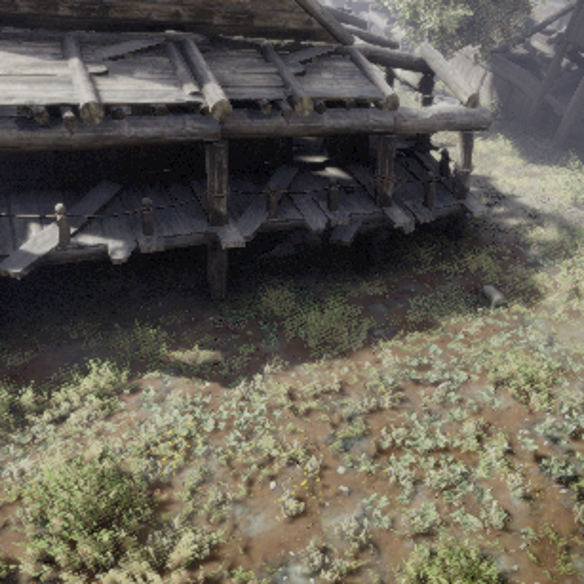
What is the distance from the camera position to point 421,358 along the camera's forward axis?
39.5ft

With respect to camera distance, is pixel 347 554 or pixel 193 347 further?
pixel 193 347

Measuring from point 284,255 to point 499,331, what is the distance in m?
5.75

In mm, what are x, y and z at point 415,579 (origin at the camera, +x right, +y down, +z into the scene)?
(1650, 3769, 7767)

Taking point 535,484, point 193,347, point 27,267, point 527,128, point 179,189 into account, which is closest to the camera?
point 535,484

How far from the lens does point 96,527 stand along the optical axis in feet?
29.8

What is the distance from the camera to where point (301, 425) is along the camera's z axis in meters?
10.7

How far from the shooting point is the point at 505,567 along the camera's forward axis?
804 cm

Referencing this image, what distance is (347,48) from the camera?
14919 millimetres

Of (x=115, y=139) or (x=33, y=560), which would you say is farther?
(x=115, y=139)

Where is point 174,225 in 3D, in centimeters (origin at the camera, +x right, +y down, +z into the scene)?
(-237, -138, 1327)

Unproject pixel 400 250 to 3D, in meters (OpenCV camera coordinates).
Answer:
(2.98, -1.11, 16.06)

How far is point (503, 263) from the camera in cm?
1537

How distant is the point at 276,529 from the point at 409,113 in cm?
969

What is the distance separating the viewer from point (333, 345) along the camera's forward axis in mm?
12416

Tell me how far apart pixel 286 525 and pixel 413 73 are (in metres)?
12.8

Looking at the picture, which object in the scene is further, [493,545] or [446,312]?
[446,312]

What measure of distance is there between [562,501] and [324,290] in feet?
24.6

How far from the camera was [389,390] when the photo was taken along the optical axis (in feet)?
37.6

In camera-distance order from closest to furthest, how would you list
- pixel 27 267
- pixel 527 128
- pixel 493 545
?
1. pixel 493 545
2. pixel 27 267
3. pixel 527 128

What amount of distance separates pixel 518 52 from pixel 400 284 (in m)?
22.8

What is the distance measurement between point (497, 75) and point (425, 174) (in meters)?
16.3

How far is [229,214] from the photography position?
45.1ft
